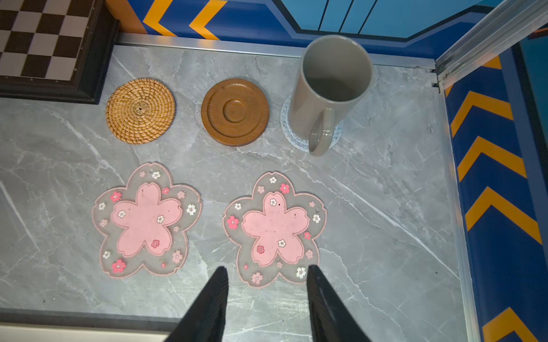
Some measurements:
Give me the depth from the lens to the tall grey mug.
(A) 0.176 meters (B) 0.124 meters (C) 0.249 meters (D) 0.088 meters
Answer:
(C) 0.249 meters
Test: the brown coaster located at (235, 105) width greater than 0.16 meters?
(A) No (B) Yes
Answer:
(A) No
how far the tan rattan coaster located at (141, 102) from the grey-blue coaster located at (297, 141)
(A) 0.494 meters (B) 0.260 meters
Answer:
(B) 0.260 meters
